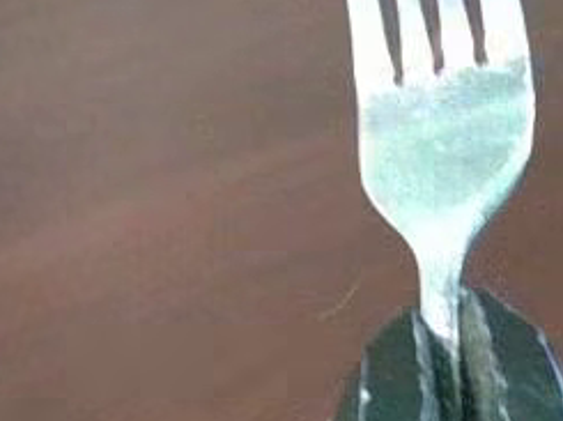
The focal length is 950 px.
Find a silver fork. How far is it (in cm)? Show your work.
Position in the image: (449, 127)
Edge pixels: (355, 72), (527, 55)
Size in the image = sqrt((527 - 355)^2 + (72 - 55)^2) = 173 px
True size ≈ 2.5 cm
Depth = focal length * true size / size in the image = 950 * 2.5 / 173 = 13.7 cm
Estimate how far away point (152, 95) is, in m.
0.375
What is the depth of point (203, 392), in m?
0.277
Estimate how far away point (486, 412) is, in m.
0.085
